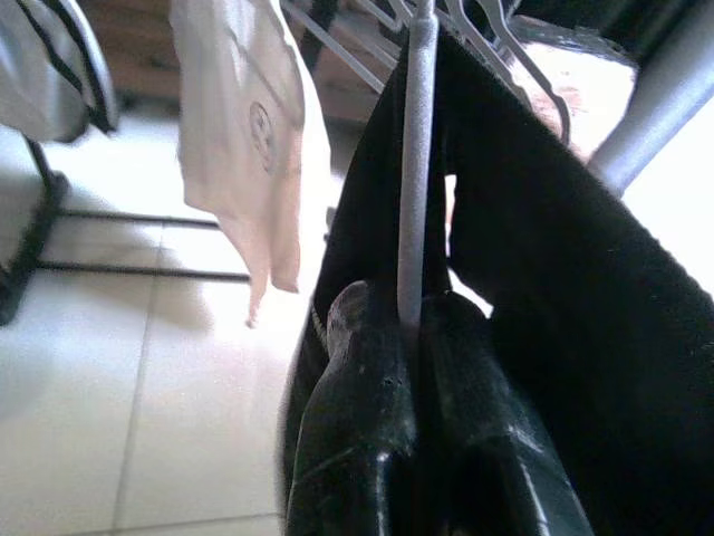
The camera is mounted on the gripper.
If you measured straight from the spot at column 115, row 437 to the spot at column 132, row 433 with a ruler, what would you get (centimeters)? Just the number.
2.4
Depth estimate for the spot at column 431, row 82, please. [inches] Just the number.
3.2
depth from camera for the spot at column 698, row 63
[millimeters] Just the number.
948
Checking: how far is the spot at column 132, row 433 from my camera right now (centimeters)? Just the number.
72.4
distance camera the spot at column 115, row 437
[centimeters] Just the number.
71.4
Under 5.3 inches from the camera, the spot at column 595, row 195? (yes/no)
Yes.
